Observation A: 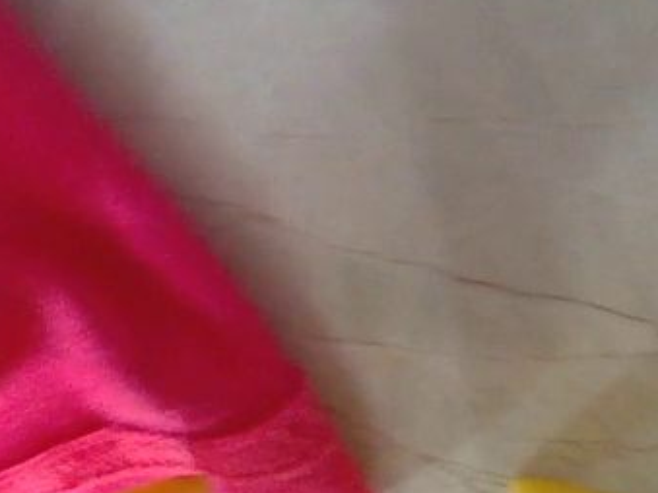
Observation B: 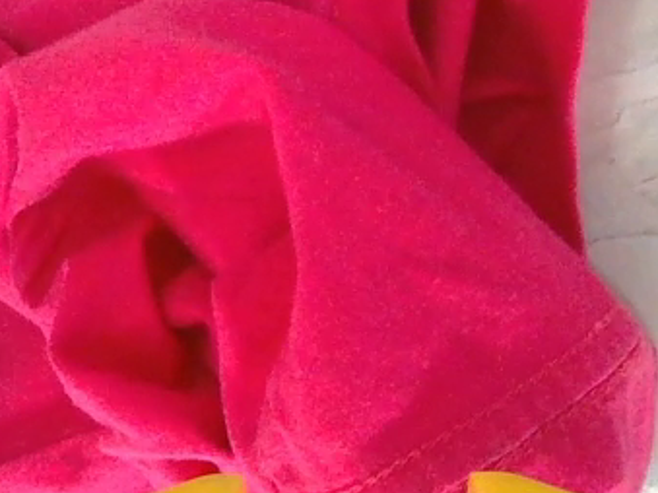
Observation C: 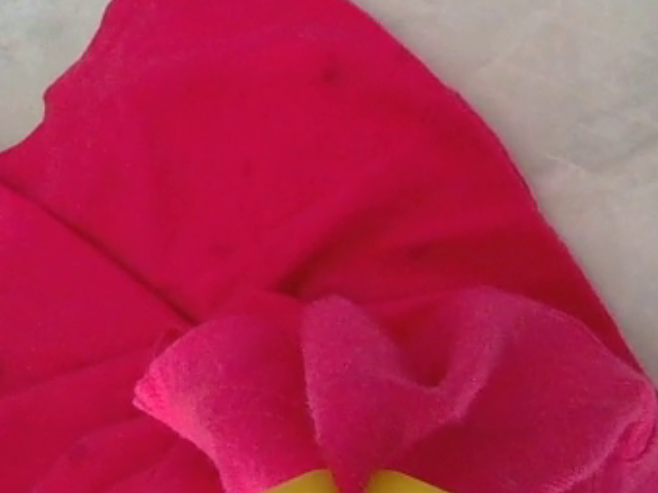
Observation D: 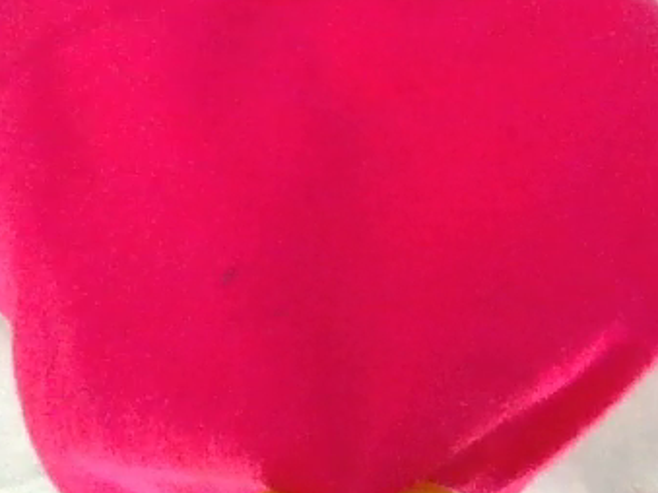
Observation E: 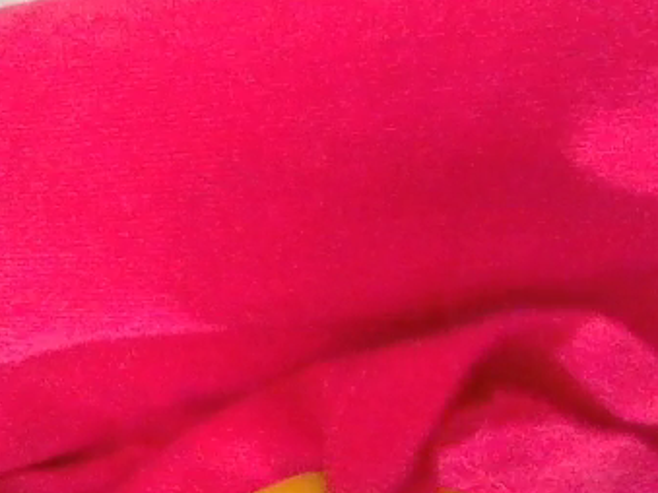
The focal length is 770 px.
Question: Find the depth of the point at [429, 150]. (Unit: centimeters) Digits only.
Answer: 9.7

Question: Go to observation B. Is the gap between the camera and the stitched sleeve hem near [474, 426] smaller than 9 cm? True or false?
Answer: False

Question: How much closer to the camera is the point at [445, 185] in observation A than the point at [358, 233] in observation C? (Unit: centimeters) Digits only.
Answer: 20.6

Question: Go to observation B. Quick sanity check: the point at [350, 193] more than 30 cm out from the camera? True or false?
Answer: False

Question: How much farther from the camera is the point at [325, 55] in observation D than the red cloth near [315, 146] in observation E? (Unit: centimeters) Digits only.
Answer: 11.6

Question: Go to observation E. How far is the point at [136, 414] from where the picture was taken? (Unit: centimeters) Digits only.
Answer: 11.8

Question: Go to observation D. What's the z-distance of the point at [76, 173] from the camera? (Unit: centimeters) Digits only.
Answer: 21.8

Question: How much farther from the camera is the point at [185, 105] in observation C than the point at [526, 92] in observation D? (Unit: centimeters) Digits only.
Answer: 11.6

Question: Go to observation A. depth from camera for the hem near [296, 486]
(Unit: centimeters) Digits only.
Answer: 8.7

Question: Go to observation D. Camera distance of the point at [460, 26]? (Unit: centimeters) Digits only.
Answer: 21.3

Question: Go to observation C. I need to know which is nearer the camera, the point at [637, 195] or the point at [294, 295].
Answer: point at [637, 195]

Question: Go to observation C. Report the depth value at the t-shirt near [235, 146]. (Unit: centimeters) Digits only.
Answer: 30.8

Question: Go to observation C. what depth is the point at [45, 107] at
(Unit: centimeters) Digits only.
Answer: 36.7

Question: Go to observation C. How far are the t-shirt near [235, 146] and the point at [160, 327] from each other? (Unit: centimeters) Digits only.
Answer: 7.9

